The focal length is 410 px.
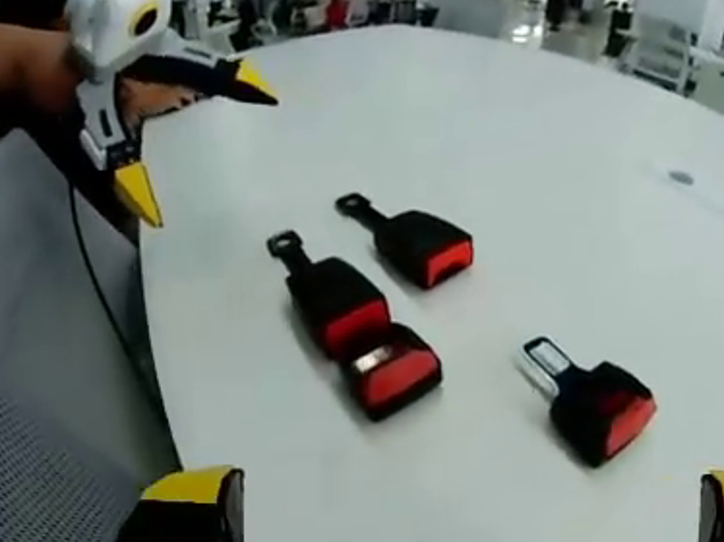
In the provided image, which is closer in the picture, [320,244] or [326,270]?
[326,270]

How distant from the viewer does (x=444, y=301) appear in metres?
0.30

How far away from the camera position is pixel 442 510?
18.5cm

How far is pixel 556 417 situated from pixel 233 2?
20.845ft

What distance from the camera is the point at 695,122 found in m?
0.62

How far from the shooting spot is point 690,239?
1.073ft

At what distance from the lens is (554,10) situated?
447.5 centimetres

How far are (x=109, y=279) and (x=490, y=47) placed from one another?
129.6 centimetres

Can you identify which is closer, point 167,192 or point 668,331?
point 668,331

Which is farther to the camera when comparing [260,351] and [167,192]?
[167,192]

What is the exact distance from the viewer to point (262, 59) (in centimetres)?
125.7

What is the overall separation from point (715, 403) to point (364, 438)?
238 millimetres

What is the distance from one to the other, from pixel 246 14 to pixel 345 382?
6.18m

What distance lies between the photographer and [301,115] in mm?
677

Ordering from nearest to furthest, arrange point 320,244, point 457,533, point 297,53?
point 457,533, point 320,244, point 297,53

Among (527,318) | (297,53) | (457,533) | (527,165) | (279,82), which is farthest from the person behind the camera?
(297,53)

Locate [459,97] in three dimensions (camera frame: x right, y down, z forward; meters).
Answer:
(0.169, -0.324, 0.701)

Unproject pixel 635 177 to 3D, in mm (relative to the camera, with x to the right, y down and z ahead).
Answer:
(345, -126, 432)

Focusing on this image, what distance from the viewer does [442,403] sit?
0.773 ft

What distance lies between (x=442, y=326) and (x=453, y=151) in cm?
30.1

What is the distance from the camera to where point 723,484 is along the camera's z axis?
6.7cm

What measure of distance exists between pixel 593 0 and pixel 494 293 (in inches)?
241.41

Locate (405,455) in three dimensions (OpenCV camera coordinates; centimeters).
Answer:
(2.1, 10.3, 21.3)
